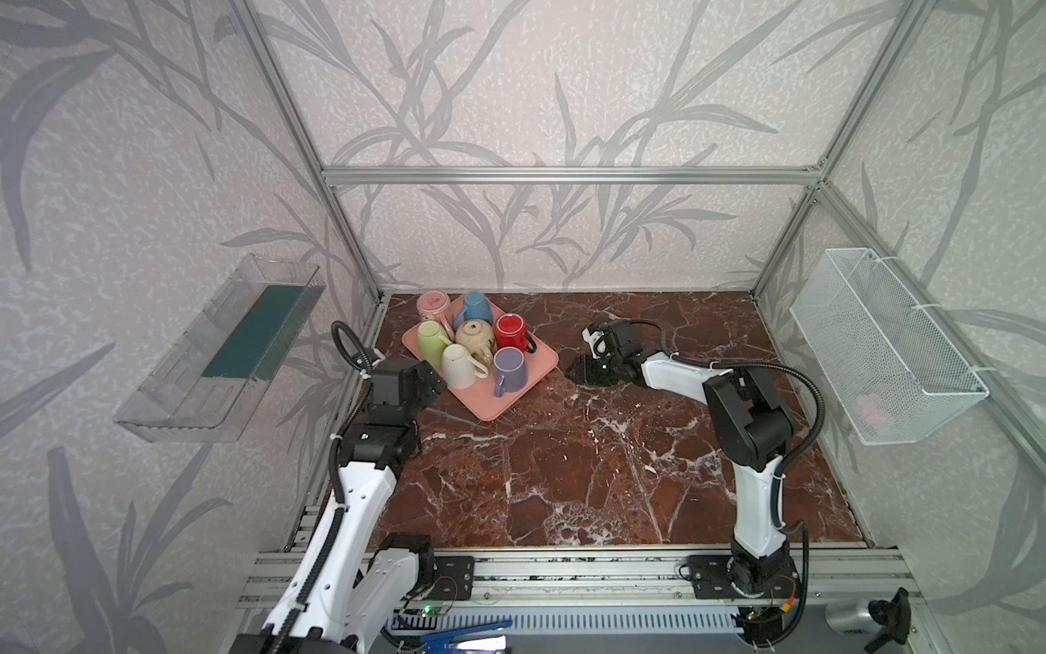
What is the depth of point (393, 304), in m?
1.224
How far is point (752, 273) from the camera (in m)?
1.241
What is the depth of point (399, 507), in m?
0.841
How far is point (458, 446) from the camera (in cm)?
92.5
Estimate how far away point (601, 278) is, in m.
1.245
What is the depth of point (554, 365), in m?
1.056
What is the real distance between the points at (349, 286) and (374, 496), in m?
0.818
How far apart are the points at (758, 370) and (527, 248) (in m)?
0.755
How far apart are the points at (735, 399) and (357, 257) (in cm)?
103.1
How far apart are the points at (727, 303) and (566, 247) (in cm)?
52.3
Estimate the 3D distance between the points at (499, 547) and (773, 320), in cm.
100.0
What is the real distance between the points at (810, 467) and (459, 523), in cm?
78.0
